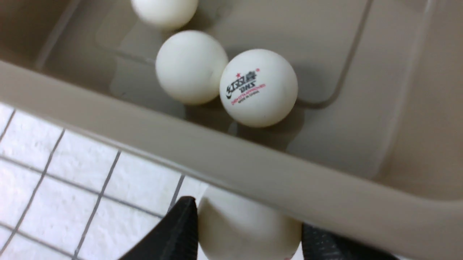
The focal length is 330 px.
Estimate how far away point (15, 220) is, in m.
0.22
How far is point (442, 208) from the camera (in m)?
0.09
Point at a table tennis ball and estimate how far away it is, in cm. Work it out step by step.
Position in the image: (192, 59)
Edge pixels: (180, 101), (200, 32)
Size in pixels = sqrt((200 - 180)**2 + (101 - 32)**2) = 72 px
True size ~ 3.7 cm
Distance from the camera = focal length * true size / size in pixels = 330 * 3.7 / 72 = 17.0 cm
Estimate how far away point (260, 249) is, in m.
0.10
